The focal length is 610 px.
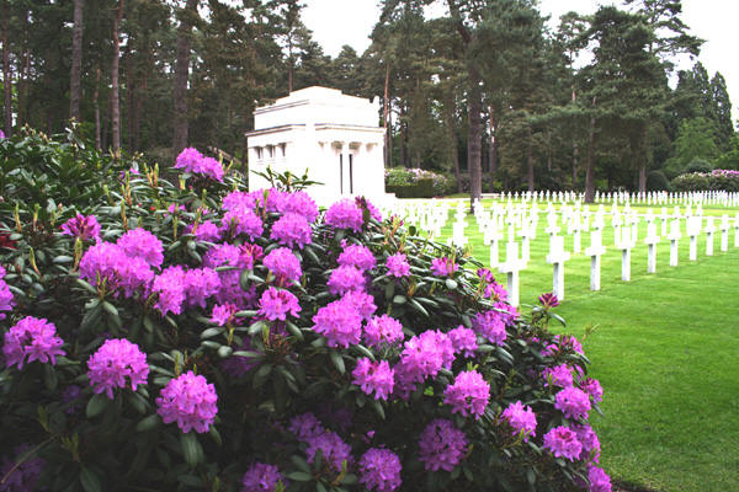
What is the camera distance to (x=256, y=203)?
246 cm

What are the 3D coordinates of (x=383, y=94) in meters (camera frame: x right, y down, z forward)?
(1.32, -14.15, 56.59)

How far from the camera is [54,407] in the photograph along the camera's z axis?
1.82m

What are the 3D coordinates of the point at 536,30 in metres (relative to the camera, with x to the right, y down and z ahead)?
(6.65, -8.62, 24.25)

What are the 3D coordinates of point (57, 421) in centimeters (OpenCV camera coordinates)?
(-90, 51, 176)

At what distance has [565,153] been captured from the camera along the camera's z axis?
165 ft

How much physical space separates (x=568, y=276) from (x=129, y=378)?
9323 mm

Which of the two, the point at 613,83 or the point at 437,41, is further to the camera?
the point at 613,83

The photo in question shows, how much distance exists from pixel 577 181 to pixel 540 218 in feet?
98.2

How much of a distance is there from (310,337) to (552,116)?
35.9 meters

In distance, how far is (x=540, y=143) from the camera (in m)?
46.5

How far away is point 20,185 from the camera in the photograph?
113 inches

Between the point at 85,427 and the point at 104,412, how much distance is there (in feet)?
0.50

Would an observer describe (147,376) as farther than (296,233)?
No

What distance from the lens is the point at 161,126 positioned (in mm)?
49750

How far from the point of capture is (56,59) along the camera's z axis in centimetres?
3170

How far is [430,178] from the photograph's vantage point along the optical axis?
46688 mm

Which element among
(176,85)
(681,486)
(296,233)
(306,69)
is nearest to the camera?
(296,233)

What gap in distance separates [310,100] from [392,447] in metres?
28.5

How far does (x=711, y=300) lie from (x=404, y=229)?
7.02 m

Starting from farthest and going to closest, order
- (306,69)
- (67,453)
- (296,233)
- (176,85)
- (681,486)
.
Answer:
(306,69), (176,85), (681,486), (296,233), (67,453)

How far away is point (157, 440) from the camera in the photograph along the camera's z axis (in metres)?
1.74
